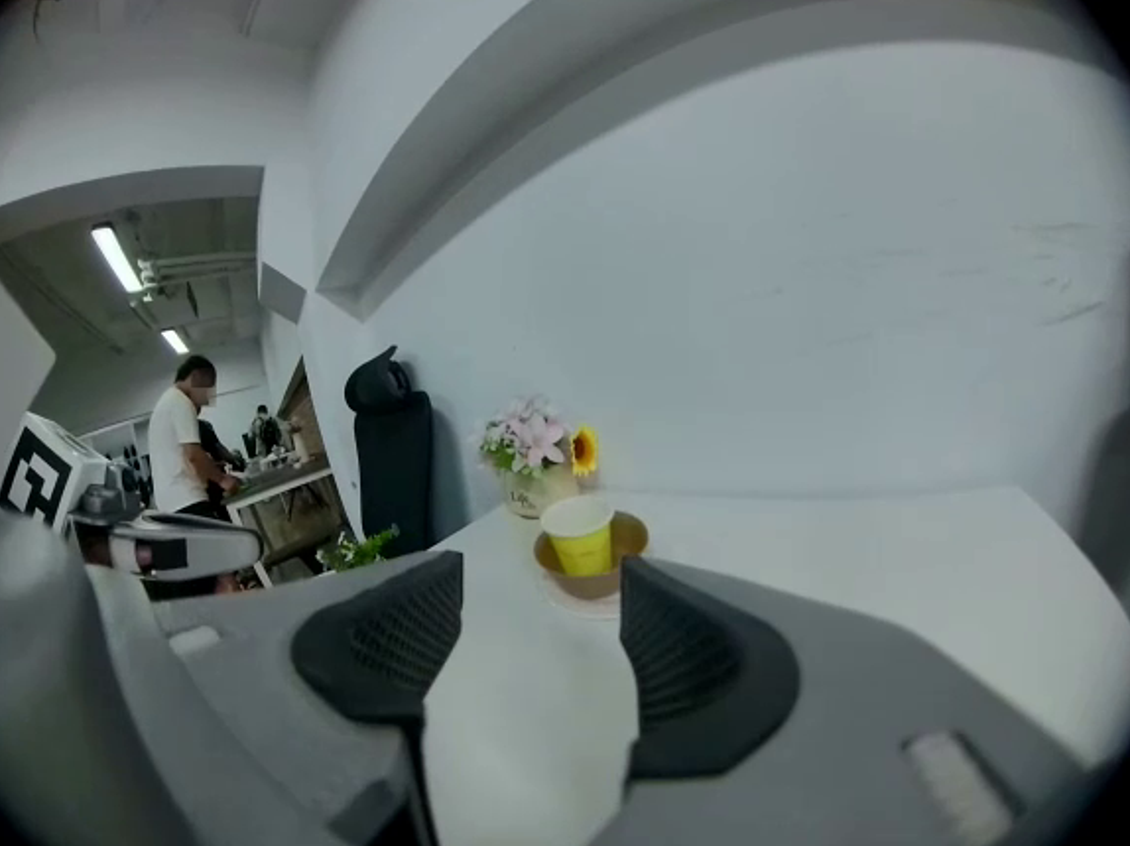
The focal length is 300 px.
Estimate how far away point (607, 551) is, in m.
0.27
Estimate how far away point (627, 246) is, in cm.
37.9
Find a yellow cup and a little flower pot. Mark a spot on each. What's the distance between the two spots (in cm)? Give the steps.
Yellow cup: at (589, 553), depth ≈ 26.2 cm
Little flower pot: at (528, 496), depth ≈ 45.3 cm
Difference across the image ≈ 6.6 cm
Depth difference = 45.3 - 26.2 = 19.1 cm
Total distance = √(difference across the image² + depth difference²) = √(6.6² + 19.1²) = 20.2 cm
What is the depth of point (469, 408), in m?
0.69
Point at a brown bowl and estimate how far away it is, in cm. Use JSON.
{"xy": [628, 536], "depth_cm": 29.3}
